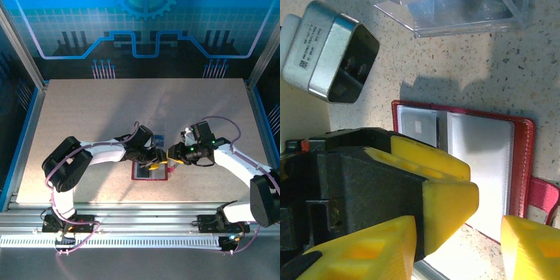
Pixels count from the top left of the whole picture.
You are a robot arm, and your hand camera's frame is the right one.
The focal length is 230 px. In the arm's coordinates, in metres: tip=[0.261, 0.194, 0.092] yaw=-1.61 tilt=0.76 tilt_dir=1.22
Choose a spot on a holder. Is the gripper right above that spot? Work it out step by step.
Holder: at (484, 158)
Spot straight below the gripper: (540, 170)
Offset right in the picture ≈ -0.040 m
Offset up in the picture ≈ 0.001 m
Picture right, in the arm's axes = (cos(yaw), sin(yaw)) = (cos(-1.61), sin(-1.61)) = (-0.039, -0.999)
Picture up, in the arm's axes = (-sin(yaw), cos(yaw)) = (0.999, -0.039)
Move = offset right · picture right + offset up · picture up = -0.040 · (-0.039, -0.999) + 0.001 · (0.999, -0.039) = (0.003, 0.040) m
Goal = tip + move = (0.261, 0.194) + (0.003, 0.040) = (0.264, 0.234) m
Distance to move = √(0.003² + 0.040²) = 0.040 m
Lined up (within 0.02 m)? 0.040 ≥ 0.02, so no
